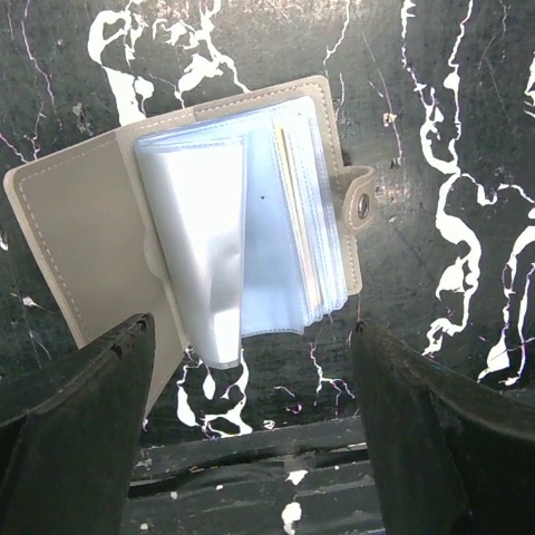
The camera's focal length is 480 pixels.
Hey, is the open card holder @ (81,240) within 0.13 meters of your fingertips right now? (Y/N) Y
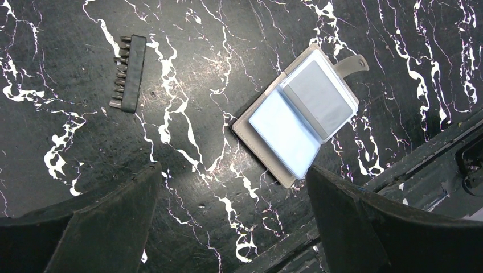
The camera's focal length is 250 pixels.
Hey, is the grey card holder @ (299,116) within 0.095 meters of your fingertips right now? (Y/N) N
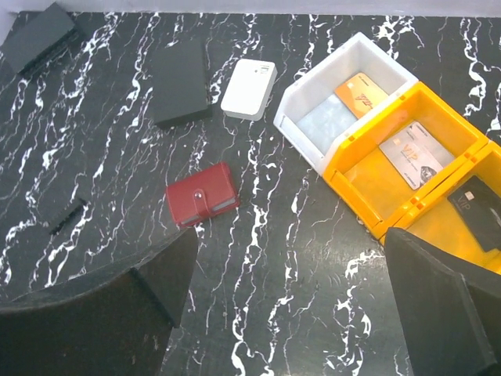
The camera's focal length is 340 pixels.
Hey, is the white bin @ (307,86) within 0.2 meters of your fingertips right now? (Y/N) N
